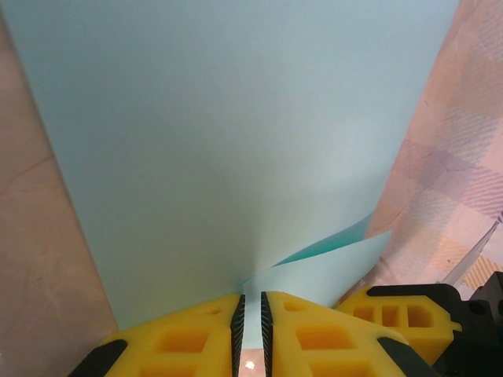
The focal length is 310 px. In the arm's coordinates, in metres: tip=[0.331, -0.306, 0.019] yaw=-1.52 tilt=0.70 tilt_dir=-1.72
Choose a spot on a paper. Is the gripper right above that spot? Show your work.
Paper: at (225, 133)
Where the gripper would land: (243, 299)
Gap right in the image ≈ -0.004 m
Gap up in the image ≈ 0.056 m
Image right, in the arm's axes = (cos(yaw), sin(yaw)) = (cos(-1.52), sin(-1.52)) = (0.051, -0.999)
Image up, in the arm's axes = (-sin(yaw), cos(yaw)) = (0.999, 0.051)
Move = gap right × image right + gap up × image up = -0.004 × (0.051, -0.999) + 0.056 × (0.999, 0.051) = (0.056, 0.007) m
New position = tip + move = (0.331, -0.306) + (0.056, 0.007) = (0.387, -0.299) m
Distance to move = √(0.056² + 0.007²) = 0.056 m
Lined up (within 0.02 m)? 0.056 ≥ 0.02, so no
